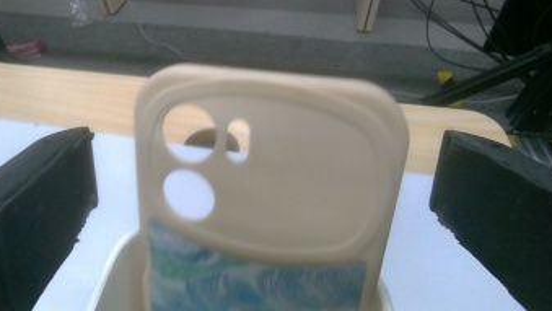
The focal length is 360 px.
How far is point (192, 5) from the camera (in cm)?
174.5
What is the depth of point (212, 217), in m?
0.12
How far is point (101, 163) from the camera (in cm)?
28.2
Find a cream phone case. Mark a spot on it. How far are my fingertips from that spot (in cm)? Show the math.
Where the fingertips would meet: at (257, 136), depth ≈ 11.2 cm
Cream phone case: at (271, 189), depth ≈ 11.0 cm
Ahead = object depth − fingertip depth = 11.0 − 11.2 = -0.2 cm
Right of the fingertips ≈ 0.4 cm
Down from the fingertips ≈ 1.6 cm
Total distance = √(ahead² + right² + down²) = √((-0.2)² + 0.4² + 1.6²) = 1.7 cm
